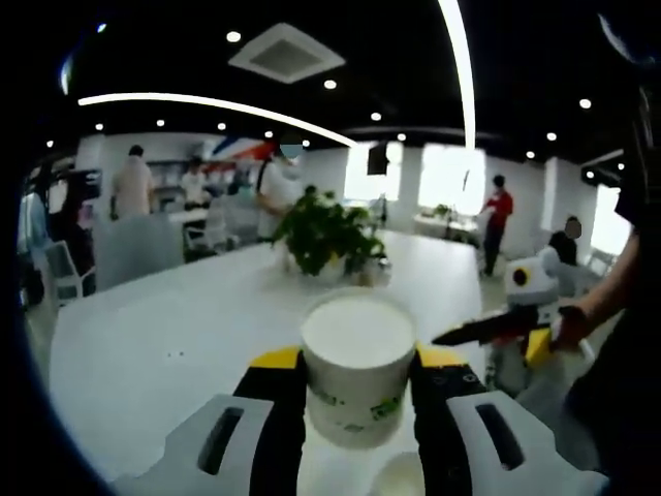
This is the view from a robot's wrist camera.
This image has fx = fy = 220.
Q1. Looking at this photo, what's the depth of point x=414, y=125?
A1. about 411.9 centimeters

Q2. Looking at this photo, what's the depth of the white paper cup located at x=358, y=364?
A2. about 7.6 centimeters

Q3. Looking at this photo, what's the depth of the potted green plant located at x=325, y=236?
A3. about 66.4 centimeters

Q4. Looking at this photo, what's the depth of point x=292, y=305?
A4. about 63.3 centimeters

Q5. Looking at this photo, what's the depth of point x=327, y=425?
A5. about 9.2 centimeters

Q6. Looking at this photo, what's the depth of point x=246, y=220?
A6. about 241.0 centimeters

